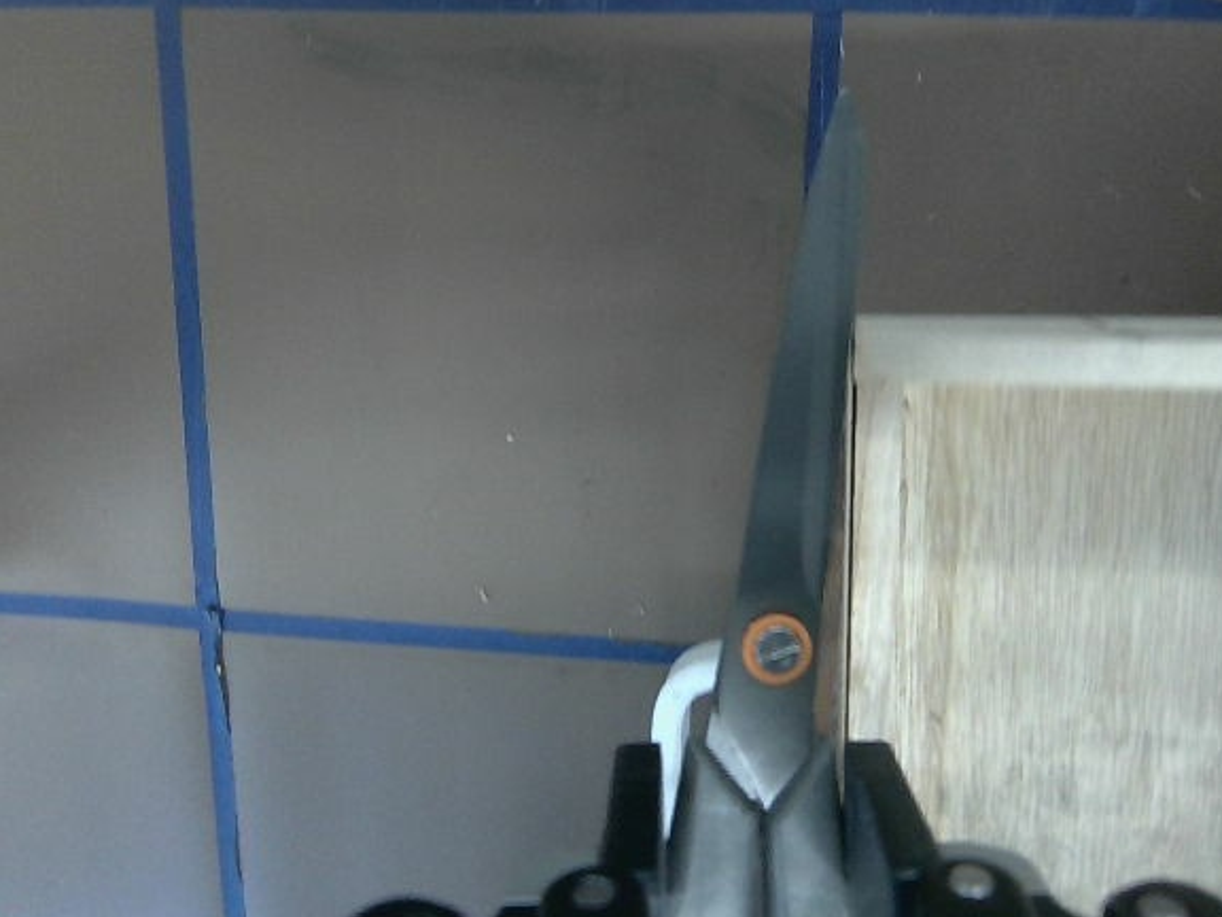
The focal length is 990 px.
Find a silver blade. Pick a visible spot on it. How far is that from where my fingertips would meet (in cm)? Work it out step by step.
Where the fingertips would meet: at (752, 800), depth ≈ 16.0 cm
Silver blade: at (766, 673), depth ≈ 14.8 cm
Forward = object depth − fingertip depth = 14.8 − 16.0 = -1.2 cm
Right of the fingertips ≈ 0.1 cm
Down from the fingertips ≈ -2.3 cm
Total distance = √(forward² + right² + down²) = √((-1.2)² + 0.1² + (-2.3)²) = 2.6 cm
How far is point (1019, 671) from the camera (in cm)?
25.0
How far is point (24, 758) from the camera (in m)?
0.424
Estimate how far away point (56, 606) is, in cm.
40.8
